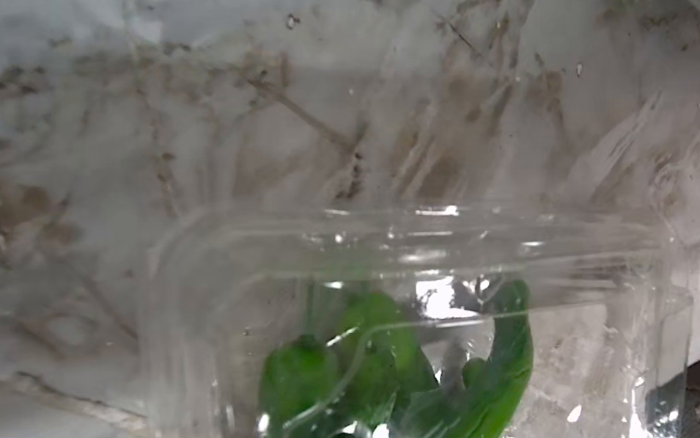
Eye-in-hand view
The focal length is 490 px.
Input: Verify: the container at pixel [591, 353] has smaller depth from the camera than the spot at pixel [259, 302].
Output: no
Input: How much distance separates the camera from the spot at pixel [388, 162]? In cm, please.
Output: 16.8 cm
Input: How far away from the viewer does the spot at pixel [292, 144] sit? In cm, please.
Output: 16.1 cm
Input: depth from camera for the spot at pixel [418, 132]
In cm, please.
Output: 17.0 cm
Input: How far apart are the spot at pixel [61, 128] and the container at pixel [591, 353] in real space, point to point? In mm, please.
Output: 190 mm
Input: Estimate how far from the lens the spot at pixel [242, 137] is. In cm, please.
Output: 15.8 cm
